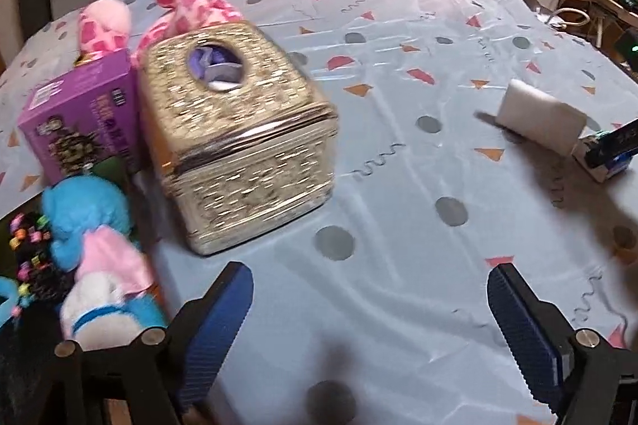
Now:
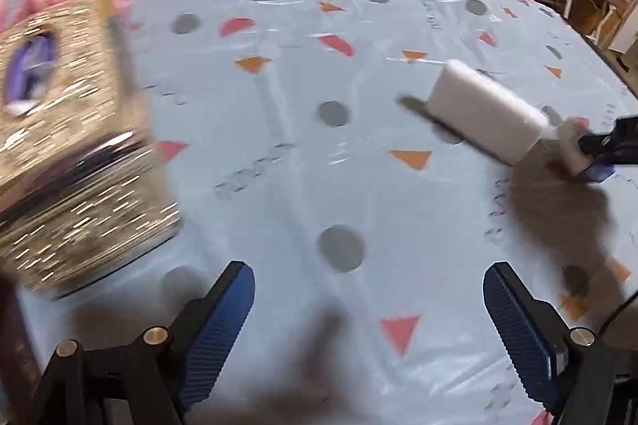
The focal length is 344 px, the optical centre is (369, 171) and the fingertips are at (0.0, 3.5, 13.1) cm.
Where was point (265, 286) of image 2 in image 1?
[400, 235]
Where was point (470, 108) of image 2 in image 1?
[530, 116]
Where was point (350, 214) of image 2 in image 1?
[453, 189]
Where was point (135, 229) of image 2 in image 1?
[305, 187]
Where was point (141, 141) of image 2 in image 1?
[329, 114]
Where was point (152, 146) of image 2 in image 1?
[336, 119]
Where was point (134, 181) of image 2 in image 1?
[319, 144]
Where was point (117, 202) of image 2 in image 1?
[303, 158]
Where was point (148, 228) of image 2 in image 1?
[314, 189]
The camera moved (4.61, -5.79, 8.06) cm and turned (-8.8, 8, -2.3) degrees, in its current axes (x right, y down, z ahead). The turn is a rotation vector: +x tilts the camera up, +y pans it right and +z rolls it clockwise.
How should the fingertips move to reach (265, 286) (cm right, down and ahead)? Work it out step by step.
In image 1: (400, 235)
Lens distortion: small
Without the rotation = (400, 235) rotated by (8.8, -8, 2.3) degrees = (350, 181)
Parallax in y = 181 − 286 = -105 px
Pixels from centre = 181 − 171 = 10 px
Depth = (focal length × move down − pixels from centre × move ahead) ÷ parallax = (344 × (-5.79) − 10 × 8.06) ÷ (-105) = (-1991.76 − 80.6) ÷ (-105) = -2072.36 ÷ (-105) = 19.7 cm
Right of the camera ≈ -6.4 cm
Down from the camera ≈ 7.1 cm
Offset = (right, down, depth) − fingertips = (-6.4, 7.1, 19.7) − (0.0, 3.5, 13.1) = (-6.4, 3.6, 6.6) cm
Between the fingers? no
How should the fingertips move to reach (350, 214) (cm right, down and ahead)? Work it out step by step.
In image 1: (453, 189)
Lens distortion: small
Without the rotation = (453, 189) rotated by (8.8, -8, 2.3) degrees = (404, 139)
Parallax in y = 139 − 214 = -75 px
Pixels from centre = 139 − 171 = -32 px
Depth = (focal length × move down − pixels from centre × move ahead) ÷ parallax = (344 × (-5.79) − (-32) × 8.06) ÷ (-75) = (-1991.76 − (-257.92)) ÷ (-75) = -1733.84 ÷ (-75) = 23.1 cm
Right of the camera = (x − centre x) × depth ÷ focal length = (350 − 369) × 23.1 ÷ 344 = -1.3 cm
Down from the camera = (y − centre y) × depth ÷ focal length = (214 − 171) × 23.1 ÷ 344 = 2.9 cm
Offset = (right, down, depth) − fingertips = (-1.3, 2.9, 23.1) − (0.0, 3.5, 13.1) = (-1.3, -0.6, 10.0) cm
Between the fingers? no
